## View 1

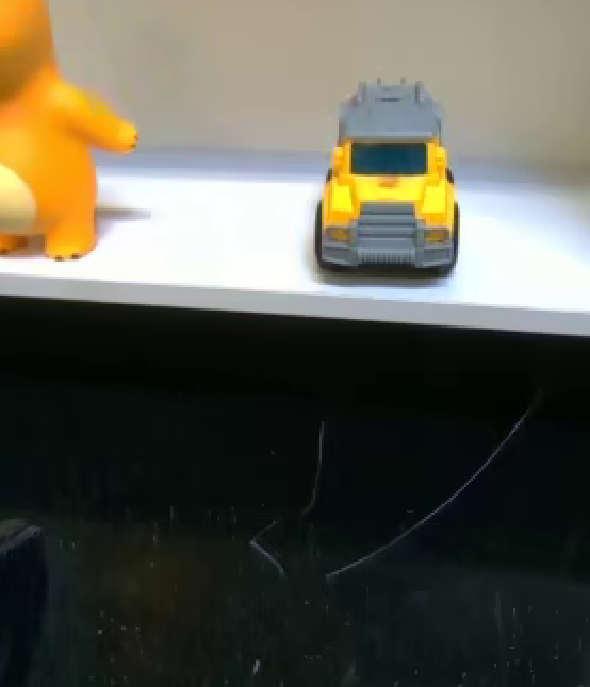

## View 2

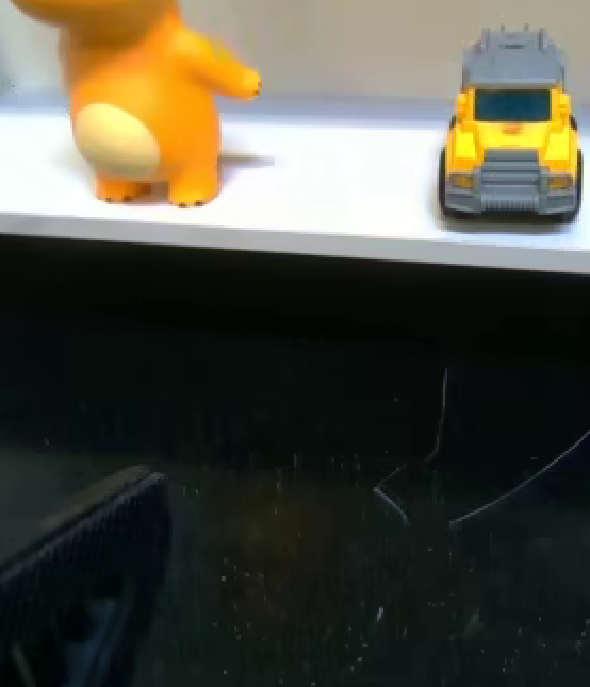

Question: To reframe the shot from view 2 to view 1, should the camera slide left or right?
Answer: Right.

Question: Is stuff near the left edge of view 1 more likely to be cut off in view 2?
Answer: No.

